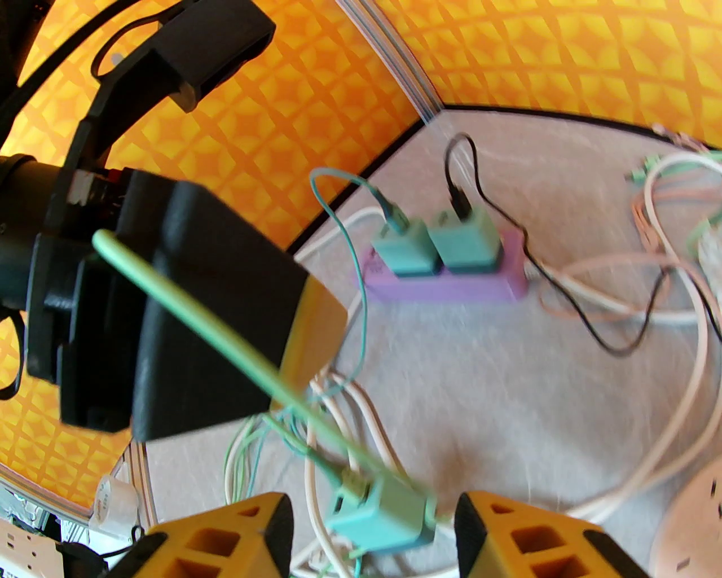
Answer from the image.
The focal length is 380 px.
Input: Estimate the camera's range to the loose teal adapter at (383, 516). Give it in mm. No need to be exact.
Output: 153 millimetres
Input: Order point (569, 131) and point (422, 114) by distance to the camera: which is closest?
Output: Point (569, 131)
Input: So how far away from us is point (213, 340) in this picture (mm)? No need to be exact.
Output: 71 millimetres
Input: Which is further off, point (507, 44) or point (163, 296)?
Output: Point (507, 44)
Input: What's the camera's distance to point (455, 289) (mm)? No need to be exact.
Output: 288 millimetres
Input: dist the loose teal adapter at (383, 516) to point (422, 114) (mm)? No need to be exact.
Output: 582 millimetres
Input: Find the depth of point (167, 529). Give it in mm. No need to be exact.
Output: 61 millimetres
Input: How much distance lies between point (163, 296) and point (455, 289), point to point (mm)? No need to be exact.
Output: 248 millimetres
